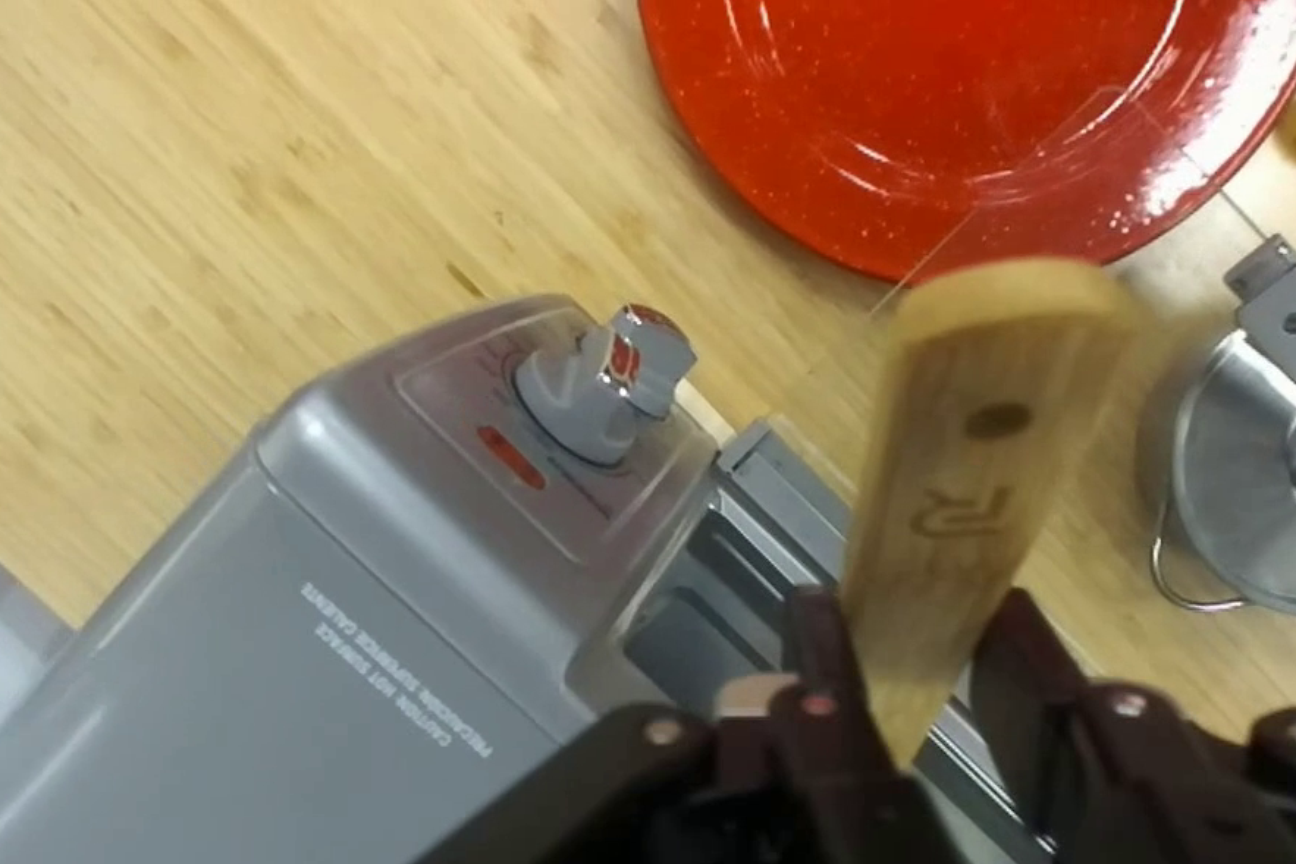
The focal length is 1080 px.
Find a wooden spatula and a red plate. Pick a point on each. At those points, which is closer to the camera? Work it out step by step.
Wooden spatula: pixel (1013, 330), depth ≈ 11.9 cm
Red plate: pixel (1058, 115), depth ≈ 42.3 cm
Depths: 11.9 < 42.3
Answer: wooden spatula
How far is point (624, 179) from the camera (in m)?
0.441
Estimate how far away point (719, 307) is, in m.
0.449
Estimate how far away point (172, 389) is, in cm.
46.7
